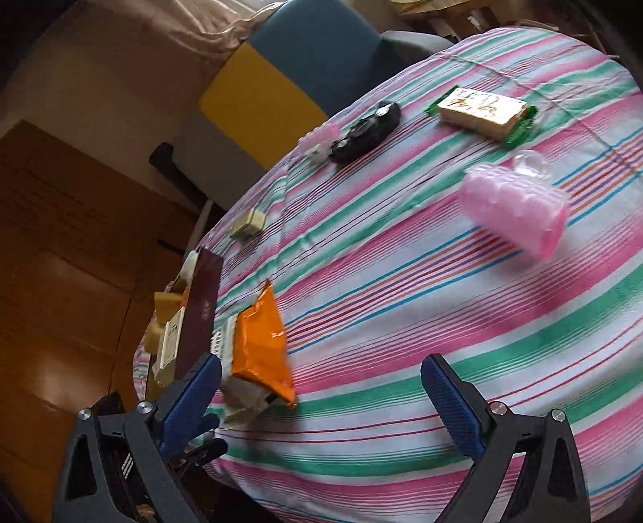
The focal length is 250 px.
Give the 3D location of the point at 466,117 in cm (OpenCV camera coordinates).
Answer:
(12.5, -14.1, 14.9)

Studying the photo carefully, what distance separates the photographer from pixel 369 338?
15.7 cm

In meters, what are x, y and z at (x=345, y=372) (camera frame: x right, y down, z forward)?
(0.016, 0.060, 0.157)

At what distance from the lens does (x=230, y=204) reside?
118.1cm

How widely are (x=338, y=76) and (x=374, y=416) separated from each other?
951 millimetres

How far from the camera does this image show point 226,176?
3.437 ft

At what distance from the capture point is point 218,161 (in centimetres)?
98.3

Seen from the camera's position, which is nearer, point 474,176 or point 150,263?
point 474,176

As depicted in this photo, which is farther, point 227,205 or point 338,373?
point 227,205

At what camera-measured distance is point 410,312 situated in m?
0.143

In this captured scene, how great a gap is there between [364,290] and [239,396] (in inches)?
4.95

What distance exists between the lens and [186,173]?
1.052 m

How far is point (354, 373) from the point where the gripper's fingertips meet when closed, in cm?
3.8

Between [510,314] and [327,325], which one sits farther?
[327,325]

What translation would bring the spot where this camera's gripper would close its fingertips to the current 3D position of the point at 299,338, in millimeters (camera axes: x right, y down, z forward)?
(-19, 11, 75)

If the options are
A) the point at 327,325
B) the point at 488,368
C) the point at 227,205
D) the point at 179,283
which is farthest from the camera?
the point at 227,205

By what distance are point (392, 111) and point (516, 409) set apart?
29.3 cm

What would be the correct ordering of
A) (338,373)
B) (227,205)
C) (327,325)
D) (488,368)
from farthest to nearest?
1. (227,205)
2. (327,325)
3. (338,373)
4. (488,368)

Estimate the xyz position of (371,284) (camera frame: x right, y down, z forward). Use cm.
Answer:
(3.7, 0.1, 17.6)

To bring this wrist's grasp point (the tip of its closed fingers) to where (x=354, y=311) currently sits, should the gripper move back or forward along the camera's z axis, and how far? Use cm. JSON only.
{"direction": "forward", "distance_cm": 4.8}

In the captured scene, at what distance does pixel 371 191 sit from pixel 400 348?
0.497ft

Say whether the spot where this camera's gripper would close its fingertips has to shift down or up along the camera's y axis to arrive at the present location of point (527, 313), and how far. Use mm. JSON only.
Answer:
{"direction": "up", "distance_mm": 21}

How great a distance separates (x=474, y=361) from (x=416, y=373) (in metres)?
0.033

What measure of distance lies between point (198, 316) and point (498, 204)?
1.245ft

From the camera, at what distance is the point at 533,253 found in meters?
0.091

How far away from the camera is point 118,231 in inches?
43.74

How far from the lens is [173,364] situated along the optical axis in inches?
11.18
